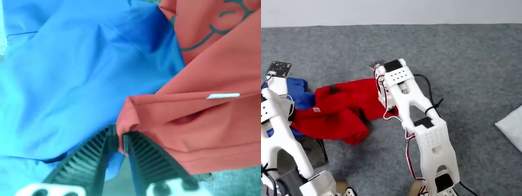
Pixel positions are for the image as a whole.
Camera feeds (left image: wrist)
Looking at this photo, what's the depth of point (136, 150)? Measure in cm. -> 10.5 centimetres
I want the one farther from the camera, point (62, 190) or point (22, 94). -> Point (22, 94)
In this picture, how far from the camera is point (141, 183)? Measure in cm. -> 8.2 centimetres
Please estimate how far point (62, 190) lies from point (153, 11). Measure in cm. -> 14.2 centimetres
